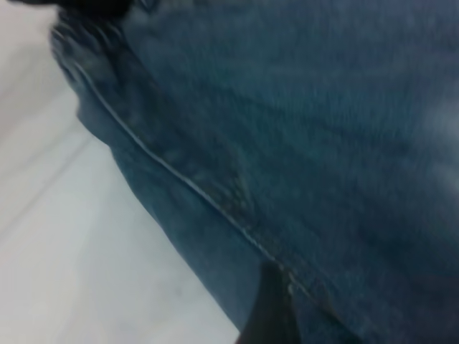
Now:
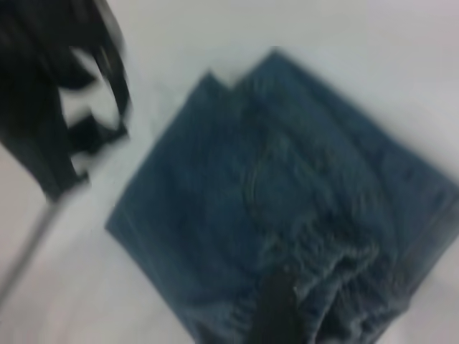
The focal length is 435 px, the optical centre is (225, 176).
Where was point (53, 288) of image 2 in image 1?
out of view
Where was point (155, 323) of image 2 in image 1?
out of view
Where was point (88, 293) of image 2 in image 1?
out of view
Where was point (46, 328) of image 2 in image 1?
out of view
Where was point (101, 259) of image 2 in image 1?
out of view
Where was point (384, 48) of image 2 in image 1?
out of view
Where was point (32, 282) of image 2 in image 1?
out of view
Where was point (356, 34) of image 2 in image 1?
out of view
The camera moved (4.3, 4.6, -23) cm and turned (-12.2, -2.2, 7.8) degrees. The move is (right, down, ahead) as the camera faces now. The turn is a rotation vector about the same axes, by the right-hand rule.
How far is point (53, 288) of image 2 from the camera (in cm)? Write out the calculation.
In image 1: out of view, so can't triangulate
Depth by eye ≈ 48.8 cm
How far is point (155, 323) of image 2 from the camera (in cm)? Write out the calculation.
In image 1: out of view, so can't triangulate
Depth by eye ≈ 42.8 cm
